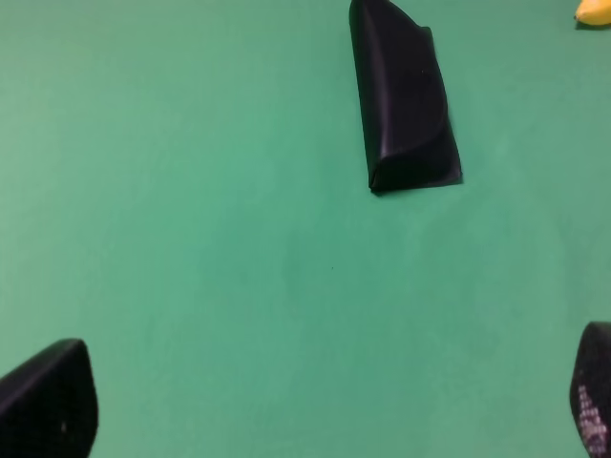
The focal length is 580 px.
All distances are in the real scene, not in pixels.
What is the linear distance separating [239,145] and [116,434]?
21.1cm

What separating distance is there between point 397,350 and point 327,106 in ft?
0.634

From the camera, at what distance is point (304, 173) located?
1.375ft

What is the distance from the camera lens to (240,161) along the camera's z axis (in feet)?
1.390

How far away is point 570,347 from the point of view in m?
0.359

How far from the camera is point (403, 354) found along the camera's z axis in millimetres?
361

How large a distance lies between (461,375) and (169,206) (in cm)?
22.3

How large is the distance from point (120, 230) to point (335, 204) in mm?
149

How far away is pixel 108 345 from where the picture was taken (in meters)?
0.365

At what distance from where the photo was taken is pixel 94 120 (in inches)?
17.26

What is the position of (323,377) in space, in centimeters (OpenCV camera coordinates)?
(1.1, 9.3, 35.5)

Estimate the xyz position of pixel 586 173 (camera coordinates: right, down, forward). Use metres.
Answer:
(0.201, -0.038, 0.418)

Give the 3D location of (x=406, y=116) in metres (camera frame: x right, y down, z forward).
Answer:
(0.071, -0.076, 0.403)

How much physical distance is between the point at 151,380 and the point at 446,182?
238 mm

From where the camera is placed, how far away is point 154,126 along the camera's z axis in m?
0.436

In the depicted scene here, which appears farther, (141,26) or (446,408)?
(141,26)

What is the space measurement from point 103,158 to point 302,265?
167 mm

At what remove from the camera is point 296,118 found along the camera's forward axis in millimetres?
440

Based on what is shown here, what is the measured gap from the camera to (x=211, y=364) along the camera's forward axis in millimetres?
359
